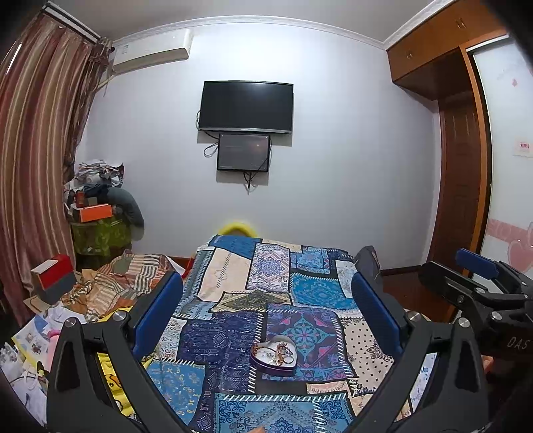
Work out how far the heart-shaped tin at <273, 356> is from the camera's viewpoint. 34 cm
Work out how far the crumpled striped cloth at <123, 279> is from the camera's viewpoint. 84 cm
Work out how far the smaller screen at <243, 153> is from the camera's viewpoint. 149 cm
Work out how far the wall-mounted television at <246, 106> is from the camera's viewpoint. 142 cm
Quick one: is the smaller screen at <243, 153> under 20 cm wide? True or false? false
